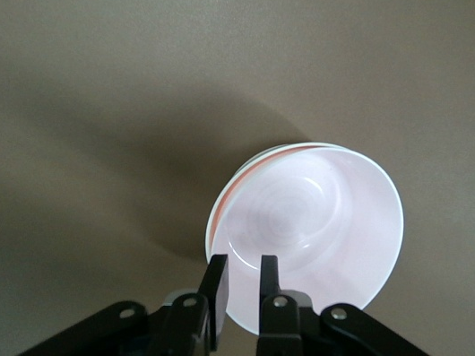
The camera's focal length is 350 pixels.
Moving straight along its axis, the tool tip reaches the level of the plain white plastic bowl seen at column 315, row 205 after 7.4cm.
Relative to the jaws, the side-to-side position of the plain white plastic bowl seen at column 315, row 205 is 4.4cm right.
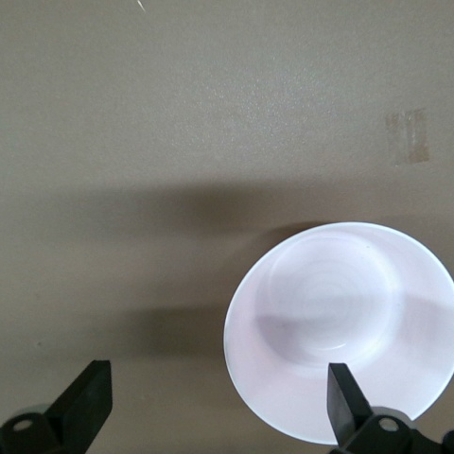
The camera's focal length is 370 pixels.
Moving straight along its axis, the tool tip reaches the level of the plain white plastic bowl seen at column 353, row 293 after 5.7cm.
Relative to the jaws, the side-to-side position of the plain white plastic bowl seen at column 353, row 293 is 7.6cm right.
